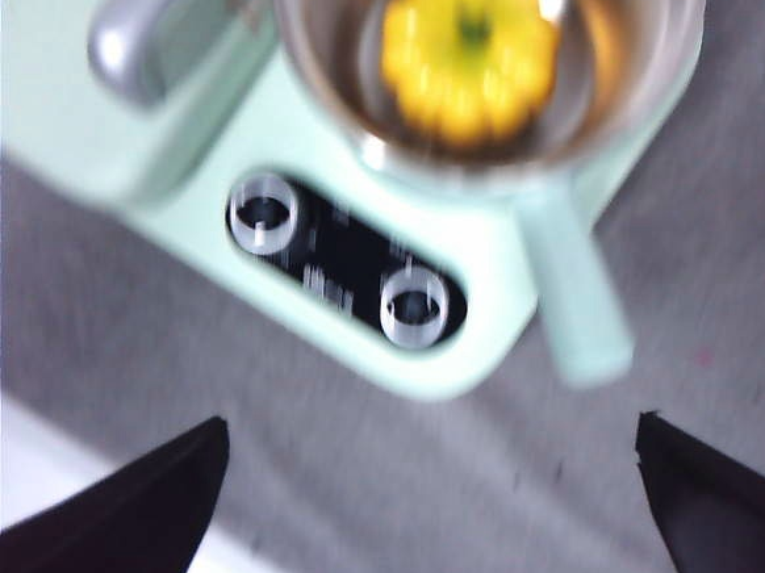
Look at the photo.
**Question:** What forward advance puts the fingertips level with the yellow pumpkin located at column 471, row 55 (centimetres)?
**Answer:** 15.7 centimetres.

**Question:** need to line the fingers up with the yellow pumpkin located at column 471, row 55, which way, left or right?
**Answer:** Right.

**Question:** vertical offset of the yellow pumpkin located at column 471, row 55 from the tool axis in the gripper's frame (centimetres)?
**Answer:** 7.5 centimetres up.

